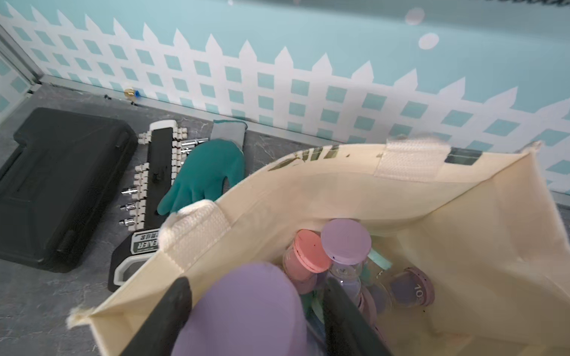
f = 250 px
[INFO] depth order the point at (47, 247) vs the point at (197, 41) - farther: the point at (197, 41)
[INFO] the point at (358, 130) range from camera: 47 centimeters
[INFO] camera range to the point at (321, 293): 30 centimeters
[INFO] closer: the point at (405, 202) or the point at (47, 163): the point at (405, 202)
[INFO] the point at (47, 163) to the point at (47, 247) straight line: 13 centimeters
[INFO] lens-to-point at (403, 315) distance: 36 centimeters
